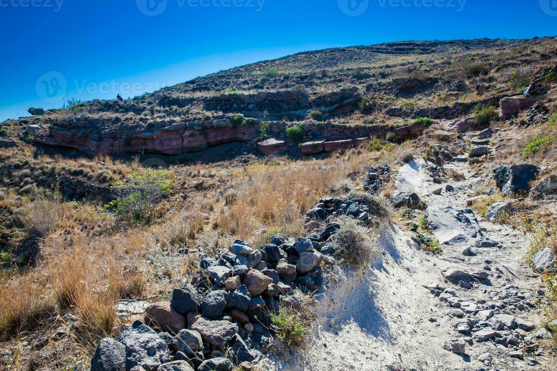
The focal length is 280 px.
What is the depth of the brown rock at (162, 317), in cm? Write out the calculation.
Edge pixels: (148, 306), (185, 327)
Real span ≈ 33.8 cm
Apparent span = √((185 - 148)² + (327 - 306)²) = 43 px
Depth = focal length × real span / apparent span = 280 × 33.8 / 43 = 220.1 cm
